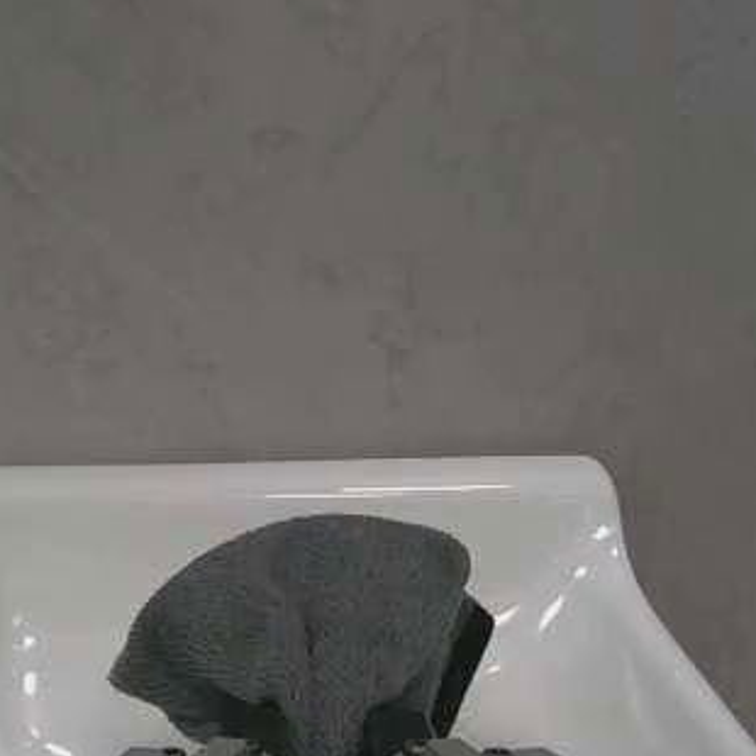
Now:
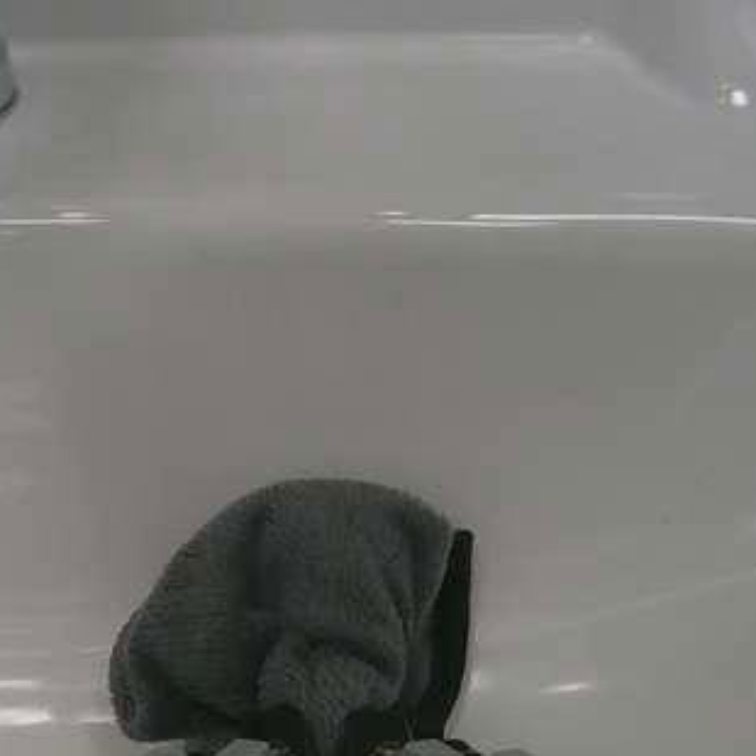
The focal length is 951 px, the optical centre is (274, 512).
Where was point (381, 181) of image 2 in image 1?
out of view
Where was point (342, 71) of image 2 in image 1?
out of view
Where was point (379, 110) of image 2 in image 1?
out of view
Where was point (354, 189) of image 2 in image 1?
out of view
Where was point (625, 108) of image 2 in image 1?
out of view
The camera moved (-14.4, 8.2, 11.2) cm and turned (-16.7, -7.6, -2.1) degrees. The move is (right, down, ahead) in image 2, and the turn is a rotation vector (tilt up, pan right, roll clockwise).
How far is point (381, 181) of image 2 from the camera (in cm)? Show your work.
In image 1: out of view, so can't triangulate
Depth by eye ≈ 19.7 cm
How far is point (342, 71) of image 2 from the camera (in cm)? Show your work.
In image 1: out of view, so can't triangulate
Depth by eye ≈ 21.8 cm
